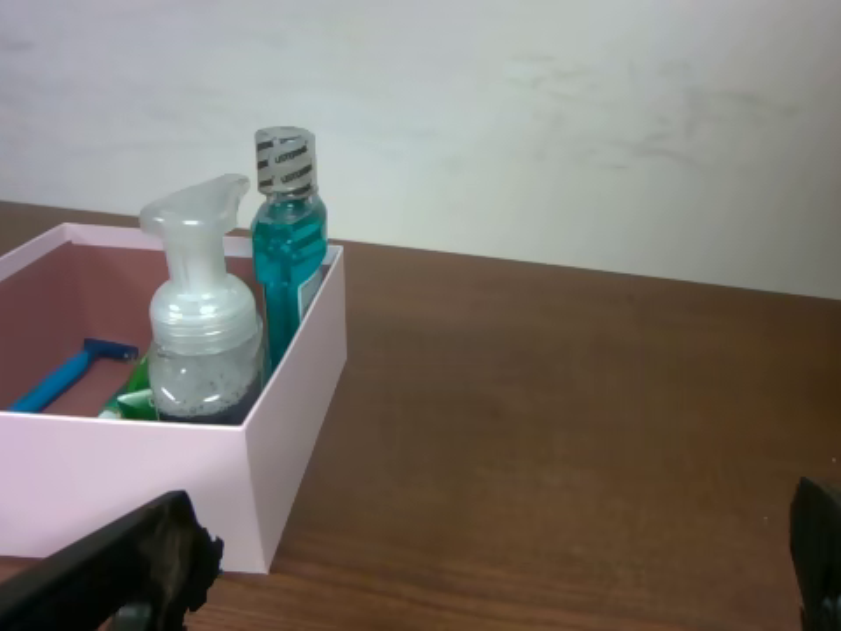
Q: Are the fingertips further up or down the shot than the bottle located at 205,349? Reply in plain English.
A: In the shot, the fingertips appear further down.
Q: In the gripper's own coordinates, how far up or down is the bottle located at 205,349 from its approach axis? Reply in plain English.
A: Go 4 centimeters down.
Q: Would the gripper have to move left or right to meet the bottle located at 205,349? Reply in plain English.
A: Left!
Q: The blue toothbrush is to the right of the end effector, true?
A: no
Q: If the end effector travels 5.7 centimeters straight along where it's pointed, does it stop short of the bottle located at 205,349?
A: yes
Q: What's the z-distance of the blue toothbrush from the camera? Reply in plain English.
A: That's 37 centimeters.
